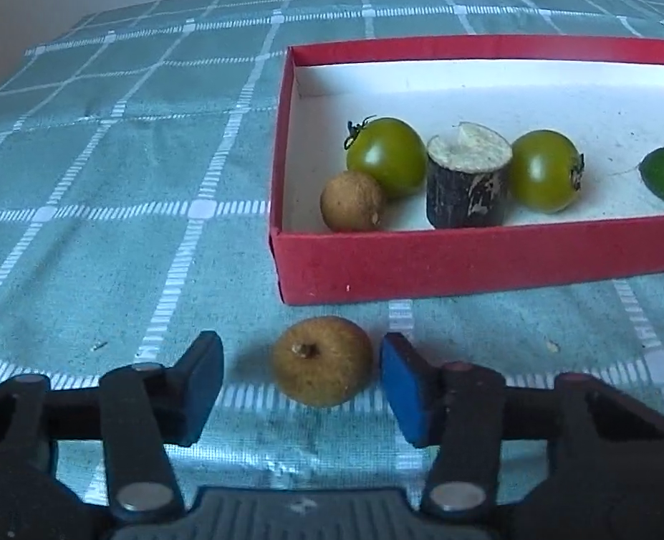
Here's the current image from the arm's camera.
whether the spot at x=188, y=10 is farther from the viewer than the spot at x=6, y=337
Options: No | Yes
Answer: Yes
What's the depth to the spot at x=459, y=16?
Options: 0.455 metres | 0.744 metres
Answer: 0.455 metres
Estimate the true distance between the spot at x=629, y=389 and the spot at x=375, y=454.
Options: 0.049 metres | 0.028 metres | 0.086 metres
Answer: 0.086 metres
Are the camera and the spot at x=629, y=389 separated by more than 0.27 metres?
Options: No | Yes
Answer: No
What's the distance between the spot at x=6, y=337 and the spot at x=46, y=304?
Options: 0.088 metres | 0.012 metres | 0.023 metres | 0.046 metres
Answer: 0.023 metres
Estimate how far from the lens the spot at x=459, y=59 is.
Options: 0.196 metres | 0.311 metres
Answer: 0.311 metres
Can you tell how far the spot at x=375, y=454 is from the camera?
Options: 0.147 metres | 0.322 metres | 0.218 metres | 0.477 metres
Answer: 0.147 metres
